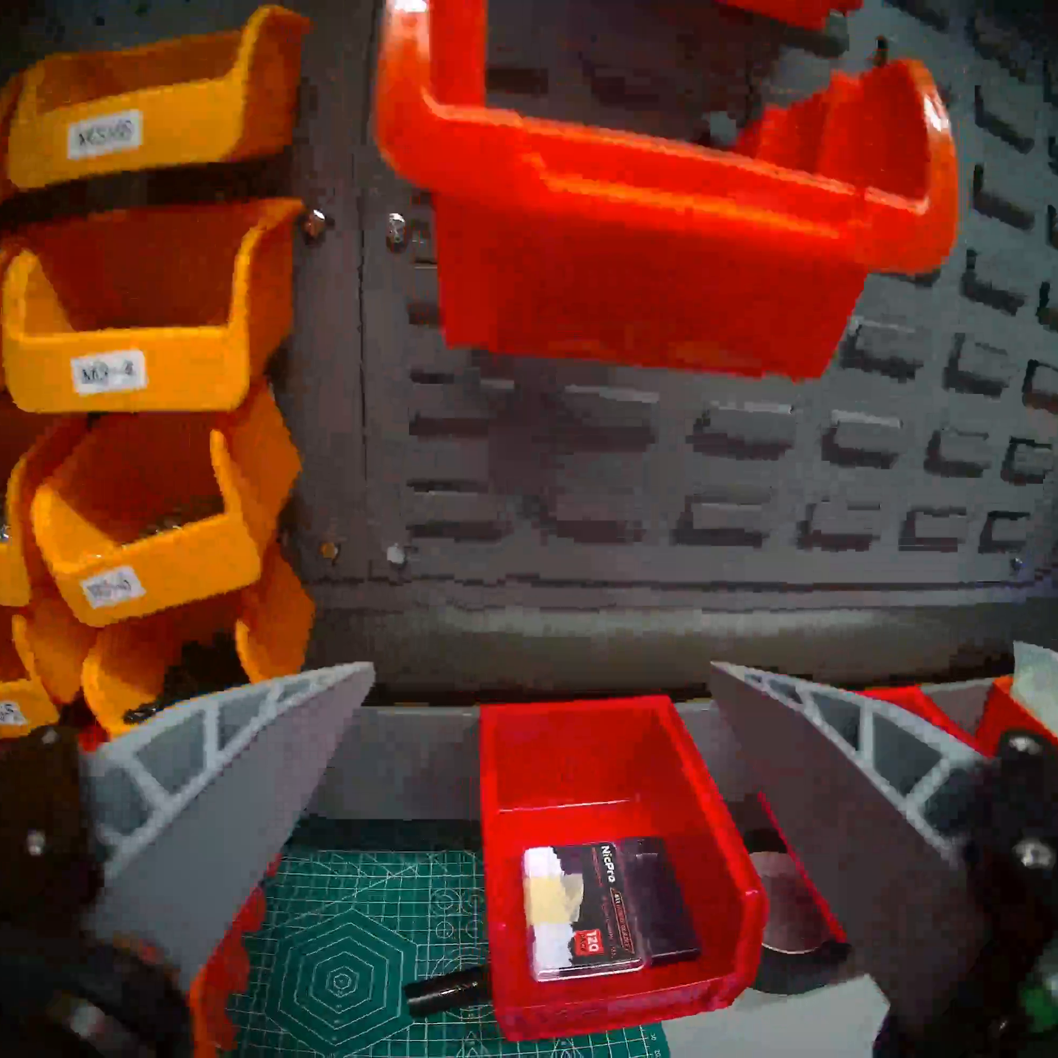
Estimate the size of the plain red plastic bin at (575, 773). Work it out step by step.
True size ≈ 14.7 cm
Edges: (610, 701), (634, 1025)
Size in the image = √((634 − 610)² + (1025 − 701)²) = 325 px
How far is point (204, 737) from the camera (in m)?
0.072
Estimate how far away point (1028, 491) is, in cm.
29.7
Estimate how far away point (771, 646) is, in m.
0.325
